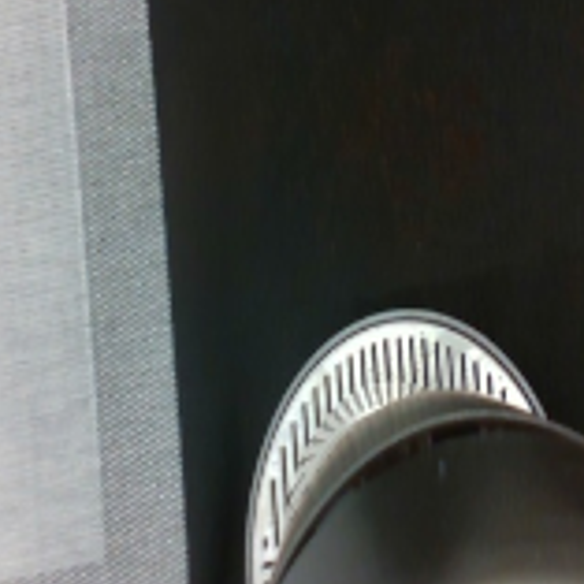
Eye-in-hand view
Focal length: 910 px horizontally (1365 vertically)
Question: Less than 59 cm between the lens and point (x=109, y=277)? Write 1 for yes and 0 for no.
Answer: 1

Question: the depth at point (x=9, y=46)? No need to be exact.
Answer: 47 cm

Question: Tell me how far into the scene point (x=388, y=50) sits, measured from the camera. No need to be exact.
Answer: 45 cm

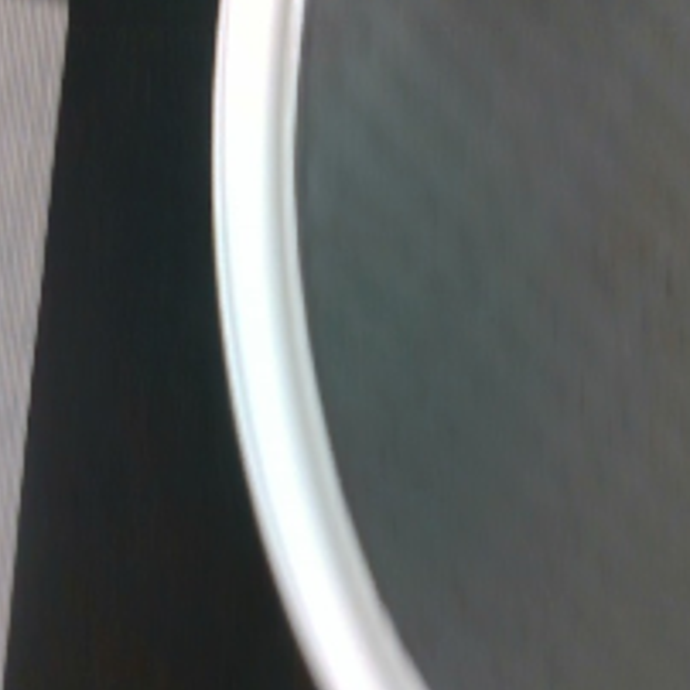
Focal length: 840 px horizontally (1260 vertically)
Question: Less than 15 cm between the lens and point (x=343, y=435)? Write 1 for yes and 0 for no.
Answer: 0

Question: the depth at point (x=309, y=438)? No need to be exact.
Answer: 19 cm

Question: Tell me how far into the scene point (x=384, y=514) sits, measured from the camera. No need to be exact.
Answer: 19 cm

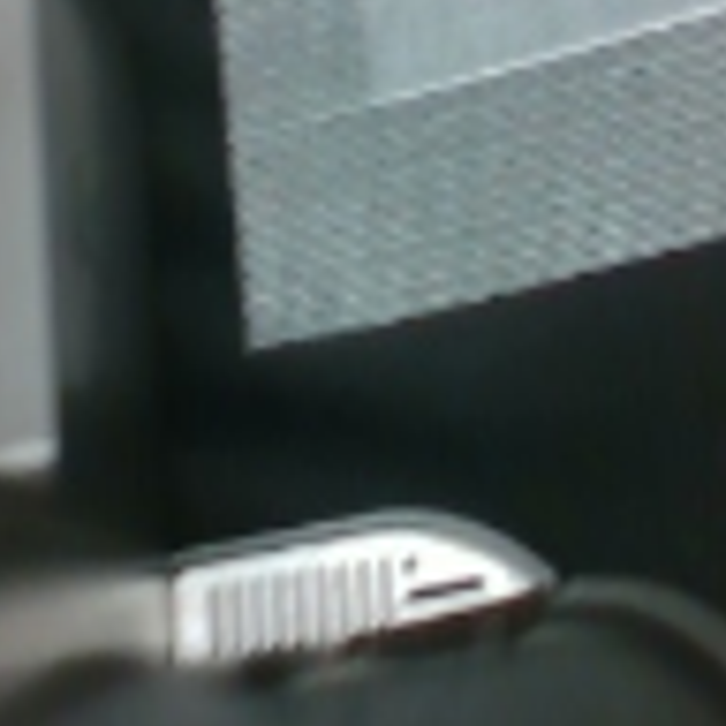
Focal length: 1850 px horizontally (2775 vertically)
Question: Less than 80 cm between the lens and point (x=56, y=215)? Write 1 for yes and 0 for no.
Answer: 1

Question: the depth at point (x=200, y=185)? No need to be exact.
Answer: 52 cm

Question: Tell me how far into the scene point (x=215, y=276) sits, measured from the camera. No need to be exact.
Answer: 52 cm

